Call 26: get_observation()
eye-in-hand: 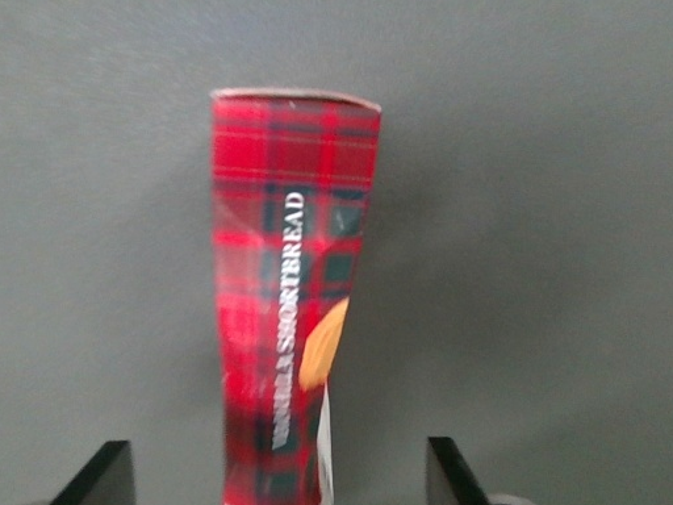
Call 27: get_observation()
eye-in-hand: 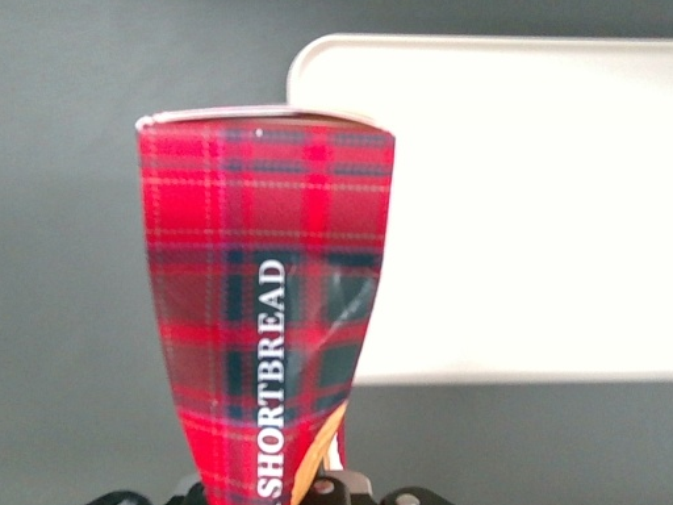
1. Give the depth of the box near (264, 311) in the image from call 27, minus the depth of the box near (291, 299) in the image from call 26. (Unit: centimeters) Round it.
-6
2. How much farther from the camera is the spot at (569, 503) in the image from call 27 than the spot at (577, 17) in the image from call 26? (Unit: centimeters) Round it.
25
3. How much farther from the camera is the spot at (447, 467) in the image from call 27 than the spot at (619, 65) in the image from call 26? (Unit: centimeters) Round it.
22
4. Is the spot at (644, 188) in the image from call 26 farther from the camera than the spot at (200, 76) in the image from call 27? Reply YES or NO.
NO
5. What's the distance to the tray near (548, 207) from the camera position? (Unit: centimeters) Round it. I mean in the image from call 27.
41
